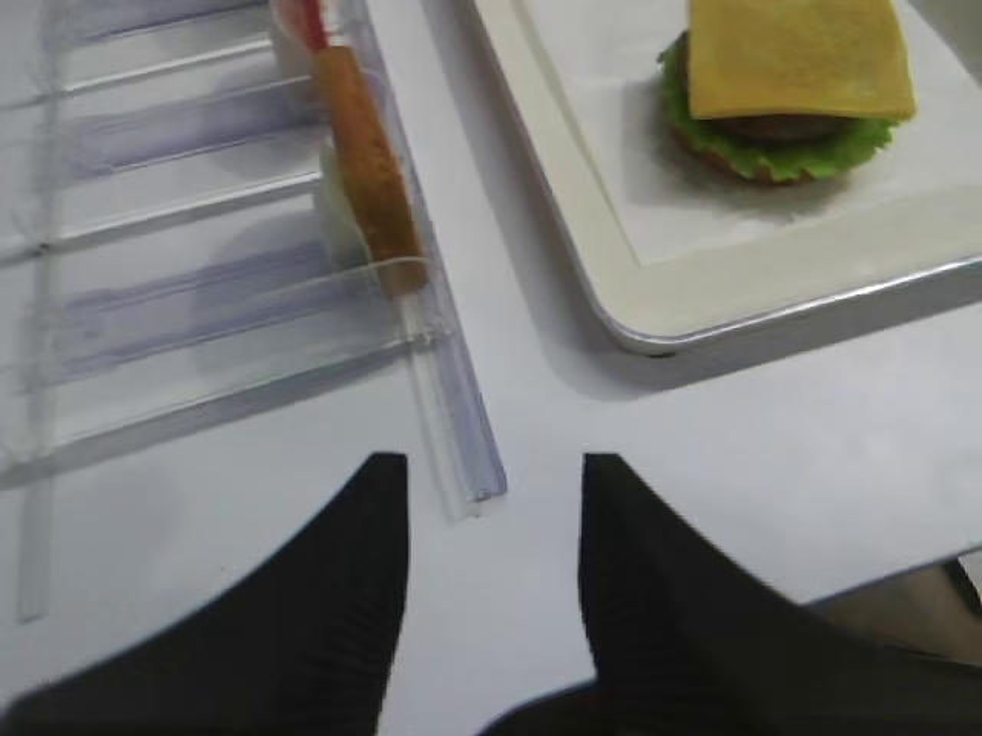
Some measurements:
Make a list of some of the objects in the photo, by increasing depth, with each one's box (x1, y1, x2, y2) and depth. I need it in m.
burger with cheese: [660, 0, 916, 186]; 0.324 m
white tray: [473, 0, 982, 354]; 0.328 m

